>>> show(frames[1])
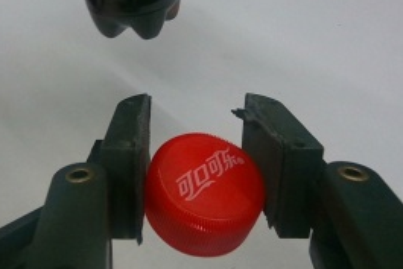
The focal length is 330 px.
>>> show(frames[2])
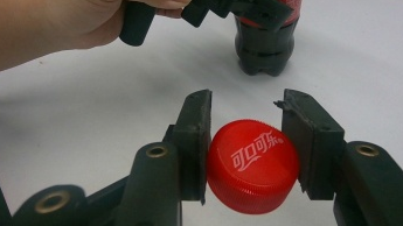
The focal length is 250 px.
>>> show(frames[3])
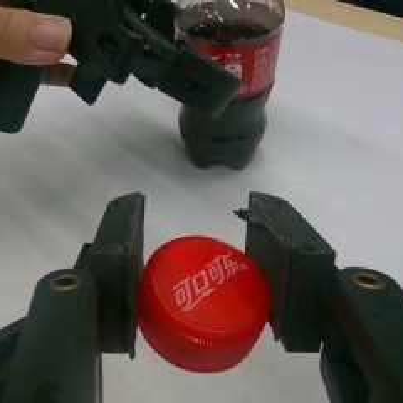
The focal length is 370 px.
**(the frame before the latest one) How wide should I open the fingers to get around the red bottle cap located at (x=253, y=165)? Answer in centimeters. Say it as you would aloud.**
Three centimetres

